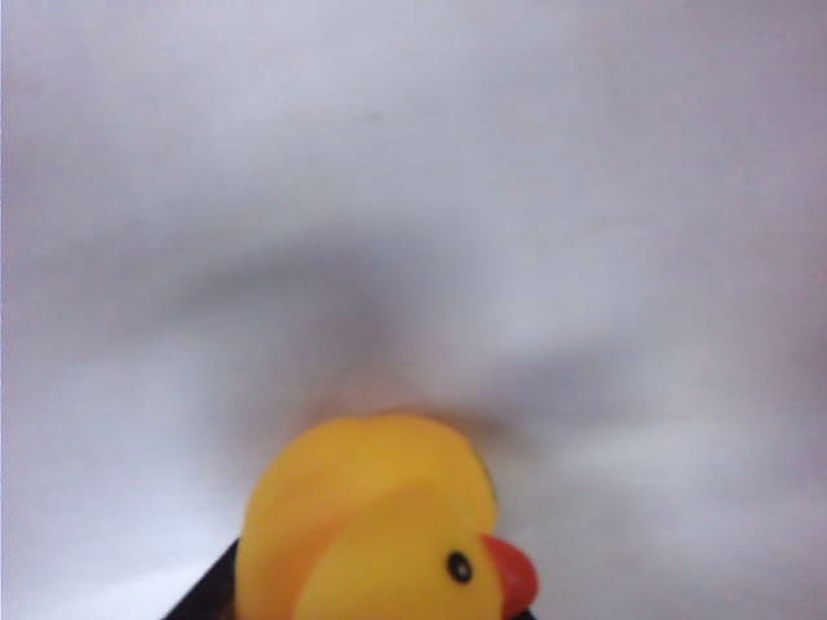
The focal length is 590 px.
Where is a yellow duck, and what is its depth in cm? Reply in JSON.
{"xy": [368, 522], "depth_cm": 7.5}
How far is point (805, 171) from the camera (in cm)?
9.8
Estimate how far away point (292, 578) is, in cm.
7.5
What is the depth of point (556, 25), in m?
0.092
